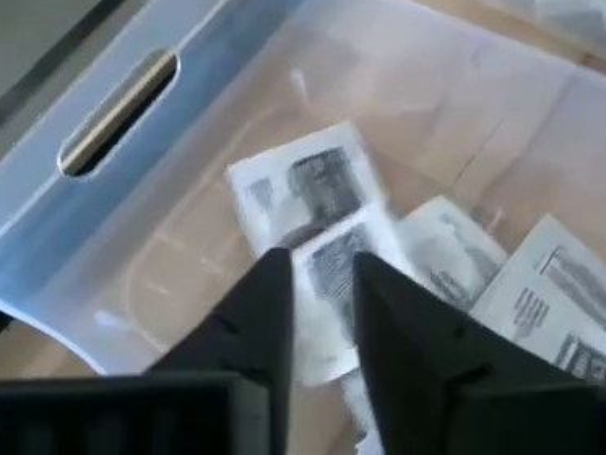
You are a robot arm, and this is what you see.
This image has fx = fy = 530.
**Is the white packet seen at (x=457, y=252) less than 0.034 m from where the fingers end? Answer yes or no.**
no

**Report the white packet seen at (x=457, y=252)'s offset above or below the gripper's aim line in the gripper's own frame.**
down by 0.021 m

